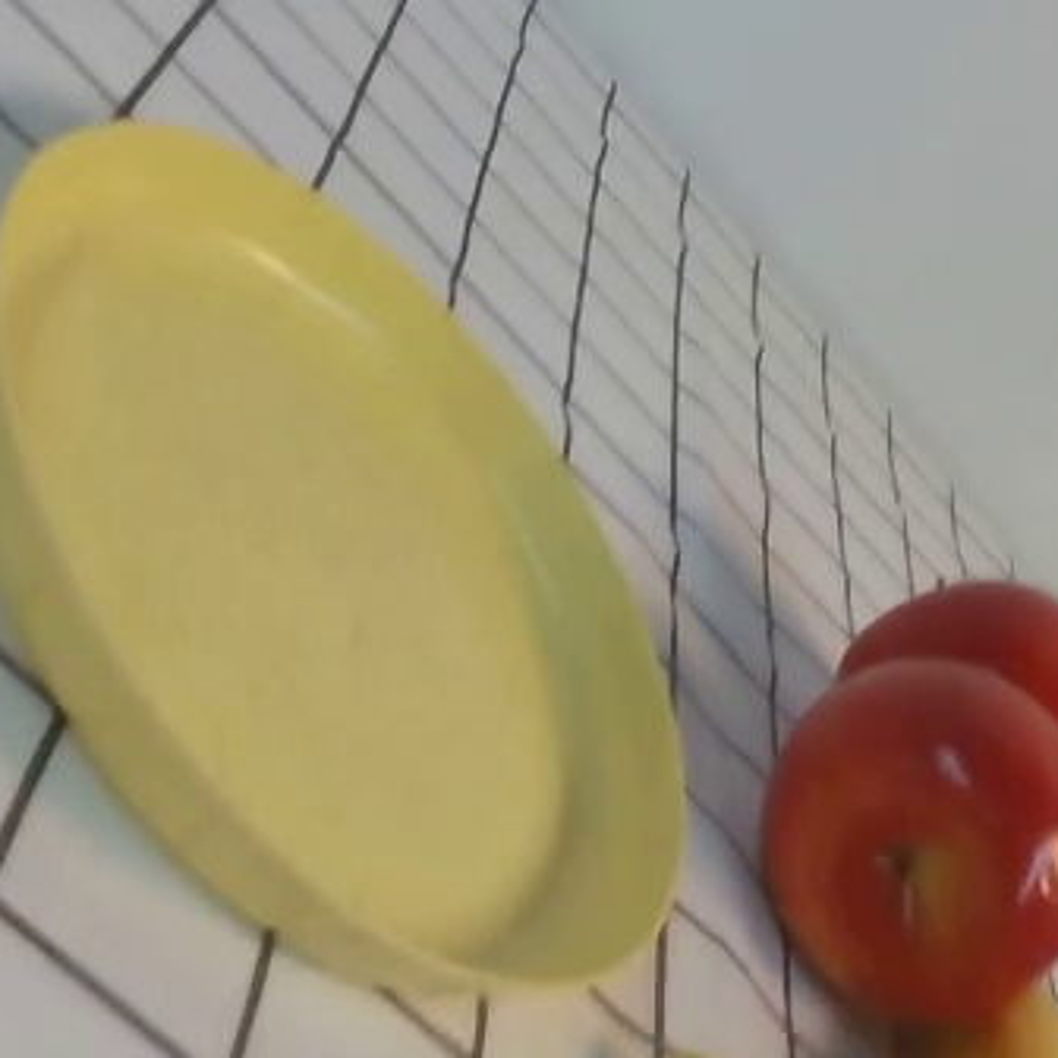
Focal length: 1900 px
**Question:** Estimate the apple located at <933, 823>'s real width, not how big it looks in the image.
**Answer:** 79 millimeters.

